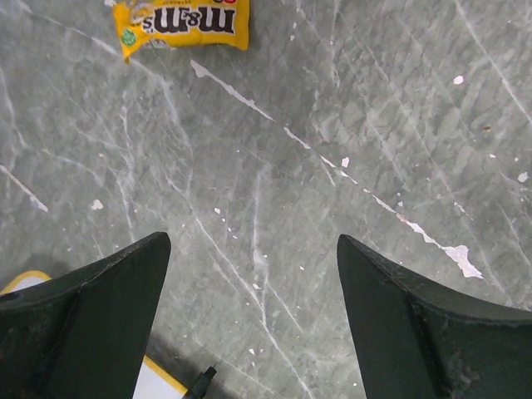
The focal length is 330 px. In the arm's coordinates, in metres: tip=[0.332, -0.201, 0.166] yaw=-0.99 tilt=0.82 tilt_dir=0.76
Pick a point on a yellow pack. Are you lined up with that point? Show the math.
Yellow pack: at (160, 22)
Where the gripper would land, going straight down: (301, 211)
Gap right in the picture ≈ -0.120 m
Gap up in the picture ≈ 0.167 m
Picture right, in the arm's axes = (cos(yaw), sin(yaw)) = (cos(-0.99), sin(-0.99)) = (0.549, -0.836)
Picture up, in the arm's axes = (-sin(yaw), cos(yaw)) = (0.836, 0.549)
Move = gap right * picture right + gap up * picture up = -0.120 * (0.549, -0.836) + 0.167 * (0.836, 0.549) = (0.074, 0.192) m
Goal = tip + move = (0.332, -0.201) + (0.074, 0.192) = (0.406, -0.009) m
Distance to move = sqrt(0.074^2 + 0.192^2) = 0.206 m
Lined up (within 0.02 m)? 0.206 >= 0.02, so no
